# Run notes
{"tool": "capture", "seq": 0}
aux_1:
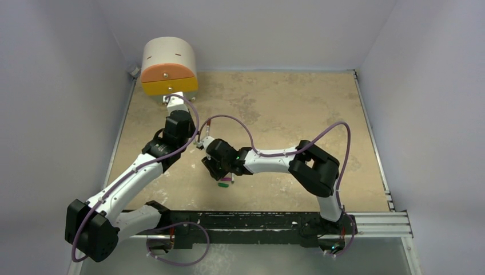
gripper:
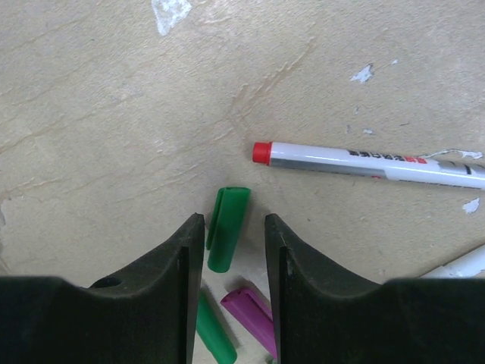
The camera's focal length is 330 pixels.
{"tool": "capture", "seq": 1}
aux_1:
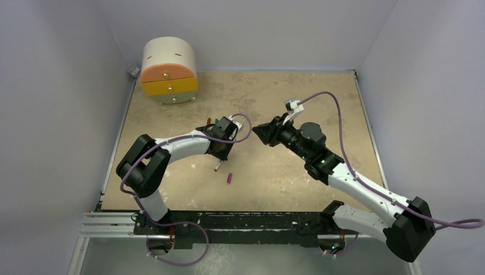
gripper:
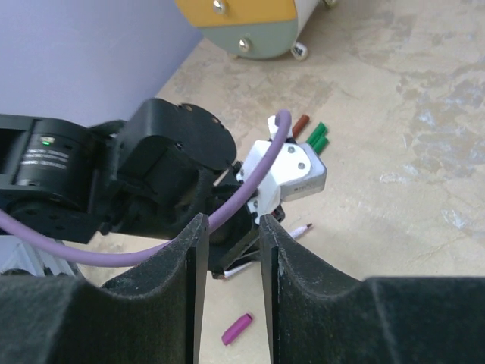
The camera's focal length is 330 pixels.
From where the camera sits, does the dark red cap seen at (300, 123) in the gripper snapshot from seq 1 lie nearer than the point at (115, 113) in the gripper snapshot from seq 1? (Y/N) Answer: Y
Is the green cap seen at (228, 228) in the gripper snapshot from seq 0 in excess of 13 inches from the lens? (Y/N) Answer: N
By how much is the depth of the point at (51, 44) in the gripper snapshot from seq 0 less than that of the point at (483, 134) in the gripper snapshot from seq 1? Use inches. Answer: 8.1 inches
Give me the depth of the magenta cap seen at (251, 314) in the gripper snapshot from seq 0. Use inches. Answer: Approximately 6.2 inches
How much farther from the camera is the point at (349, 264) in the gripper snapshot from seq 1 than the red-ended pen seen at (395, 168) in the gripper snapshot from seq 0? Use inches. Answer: 8.8 inches
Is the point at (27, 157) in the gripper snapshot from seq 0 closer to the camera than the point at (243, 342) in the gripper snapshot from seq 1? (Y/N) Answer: Y
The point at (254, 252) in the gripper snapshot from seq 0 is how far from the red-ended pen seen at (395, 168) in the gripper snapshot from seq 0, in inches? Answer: Approximately 2.8 inches
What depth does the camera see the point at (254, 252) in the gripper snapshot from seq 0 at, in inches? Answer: Approximately 6.2 inches
